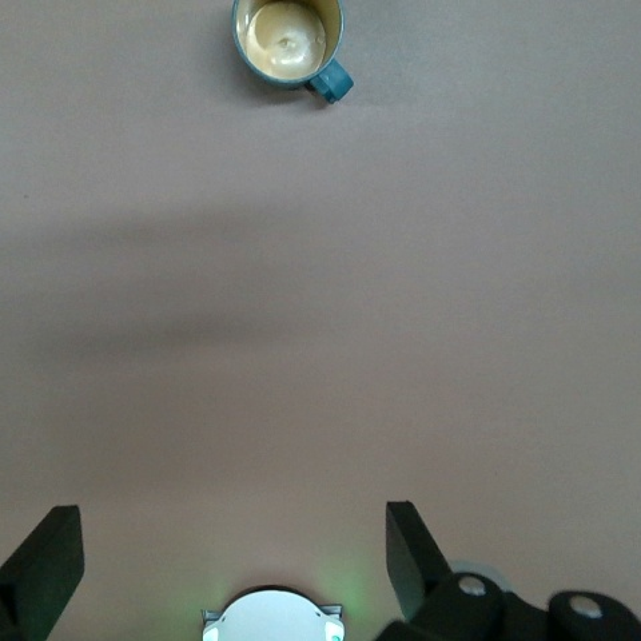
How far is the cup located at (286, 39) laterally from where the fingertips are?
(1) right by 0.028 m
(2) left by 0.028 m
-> 1
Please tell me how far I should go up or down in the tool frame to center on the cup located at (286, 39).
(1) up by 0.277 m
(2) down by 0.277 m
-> 1
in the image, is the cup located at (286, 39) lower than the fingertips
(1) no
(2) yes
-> 1
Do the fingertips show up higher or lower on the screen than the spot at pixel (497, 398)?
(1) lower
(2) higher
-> 1
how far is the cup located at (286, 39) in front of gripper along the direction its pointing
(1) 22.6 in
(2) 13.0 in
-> 2
